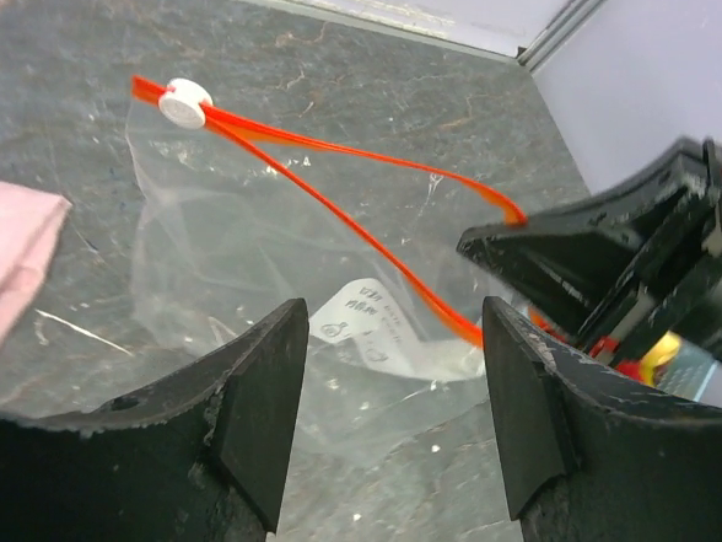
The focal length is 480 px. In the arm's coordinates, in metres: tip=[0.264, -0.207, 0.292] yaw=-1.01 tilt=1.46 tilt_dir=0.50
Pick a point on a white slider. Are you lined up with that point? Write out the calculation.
White slider: at (187, 100)
Where the gripper would land if lowered vertically: (203, 446)
Gap right in the image ≈ -0.073 m
Gap up in the image ≈ 0.067 m
Image right, in the arm's axes = (cos(yaw), sin(yaw)) = (cos(-1.01), sin(-1.01)) = (0.532, -0.847)
Image up, in the arm's axes = (-sin(yaw), cos(yaw)) = (0.847, 0.532)
Move = gap right × image right + gap up × image up = -0.073 × (0.532, -0.847) + 0.067 × (0.847, 0.532) = (0.018, 0.097) m
Target = tip + move = (0.264, -0.207) + (0.018, 0.097) = (0.282, -0.110) m
Length of the move = √(0.018² + 0.097²) = 0.099 m
Lined up (within 0.02 m)? 0.099 ≥ 0.02, so no
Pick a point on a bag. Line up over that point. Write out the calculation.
Bag: at (244, 259)
Where the gripper would land if lowered vertically: (203, 446)
Gap right in the image ≈ 0.004 m
Gap up in the image ≈ 0.159 m
Image right, in the arm's axes = (cos(yaw), sin(yaw)) = (cos(-1.01), sin(-1.01)) = (0.532, -0.847)
Image up, in the arm's axes = (-sin(yaw), cos(yaw)) = (0.847, 0.532)
Move = gap right × image right + gap up × image up = 0.004 × (0.532, -0.847) + 0.159 × (0.847, 0.532) = (0.137, 0.081) m
Target = tip + move = (0.264, -0.207) + (0.137, 0.081) = (0.401, -0.126) m
Length of the move = √(0.137² + 0.081²) = 0.159 m
Lined up to begin with (within 0.02 m)? 0.159 ≥ 0.02, so no
